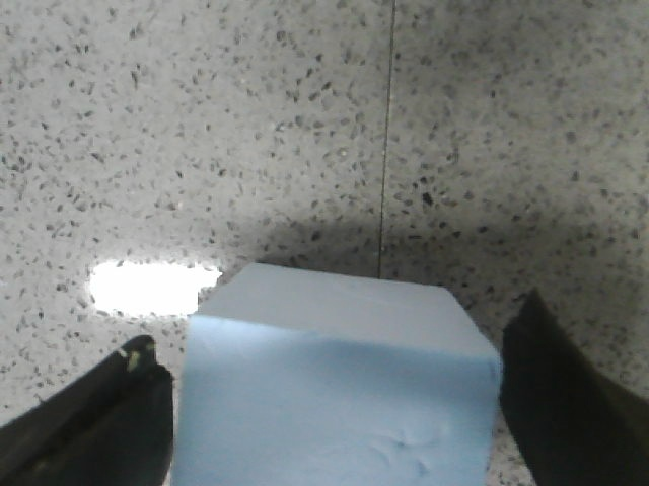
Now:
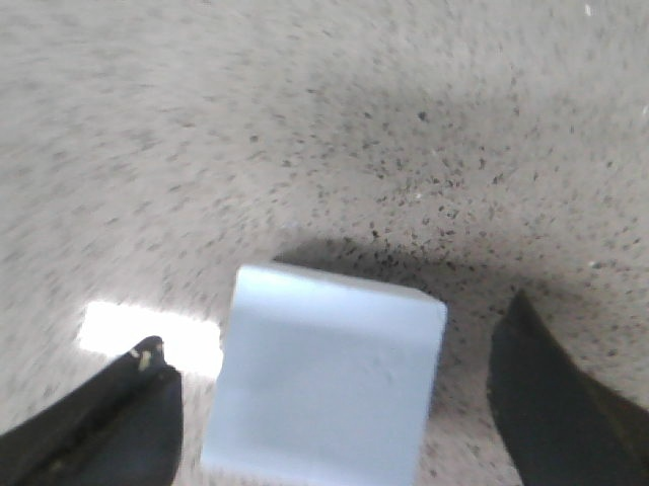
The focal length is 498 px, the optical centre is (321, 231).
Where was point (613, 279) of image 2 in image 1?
[303, 141]
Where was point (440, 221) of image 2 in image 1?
[72, 99]
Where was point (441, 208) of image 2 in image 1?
[70, 81]
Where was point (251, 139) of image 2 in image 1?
out of view
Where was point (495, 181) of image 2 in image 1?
[132, 33]
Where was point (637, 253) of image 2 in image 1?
[329, 100]
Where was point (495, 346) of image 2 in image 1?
on the gripper
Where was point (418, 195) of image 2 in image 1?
[37, 70]
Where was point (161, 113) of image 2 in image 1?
out of view
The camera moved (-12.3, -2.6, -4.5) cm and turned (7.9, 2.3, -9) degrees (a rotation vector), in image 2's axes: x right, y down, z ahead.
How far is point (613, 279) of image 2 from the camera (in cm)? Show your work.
Match in image 1: (303, 141)
Lens distortion: small
Without the rotation = (303, 141) rotated by (-7.9, -2.3, 9) degrees = (292, 207)
Shift in x = 292 − 613 = -321 px
Pixels from centre = 292 − 321 = -29 px
Depth = (focal length × move right − pixels from centre × move ahead) ÷ shift = (498 × (-12.3) − (-29) × (-4.5)) ÷ (-321) = (-6125.4 − 130.5) ÷ (-321) = -6255.9 ÷ (-321) = 19.5 cm
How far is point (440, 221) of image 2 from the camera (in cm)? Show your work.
Match in image 1: (72, 99)
Lens distortion: small
Without the rotation = (72, 99) rotated by (-7.9, -2.3, 9) degrees = (73, 130)
Shift in x = 73 − 440 = -367 px
Pixels from centre = 73 − 321 = -248 px
Depth = (focal length × move right − pixels from centre × move ahead) ÷ shift = (498 × (-12.3) − (-248) × (-4.5)) ÷ (-367) = (-6125.4 − 1116) ÷ (-367) = -7241.4 ÷ (-367) = 19.7 cm
